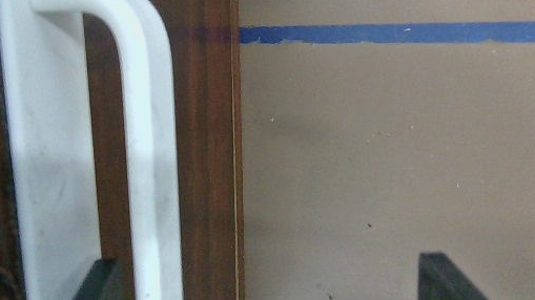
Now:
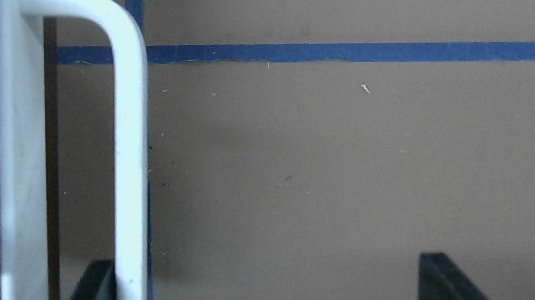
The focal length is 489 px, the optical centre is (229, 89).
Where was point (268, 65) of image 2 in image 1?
out of view
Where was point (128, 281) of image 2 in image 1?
moved
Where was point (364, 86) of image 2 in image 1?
out of view
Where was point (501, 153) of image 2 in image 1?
out of view
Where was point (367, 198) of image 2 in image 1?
out of view
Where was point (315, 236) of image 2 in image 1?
out of view
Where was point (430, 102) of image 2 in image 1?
out of view
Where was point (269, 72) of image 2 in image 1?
out of view
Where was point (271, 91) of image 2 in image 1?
out of view
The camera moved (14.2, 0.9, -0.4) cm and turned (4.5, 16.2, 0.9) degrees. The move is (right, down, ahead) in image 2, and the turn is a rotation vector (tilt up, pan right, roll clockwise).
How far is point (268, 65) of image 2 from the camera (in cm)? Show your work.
In image 1: out of view, so can't triangulate
Depth by eye ~ 25.5 cm
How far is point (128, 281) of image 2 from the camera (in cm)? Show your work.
In image 1: it moved, so can't triangulate
Depth by eye ~ 13.6 cm
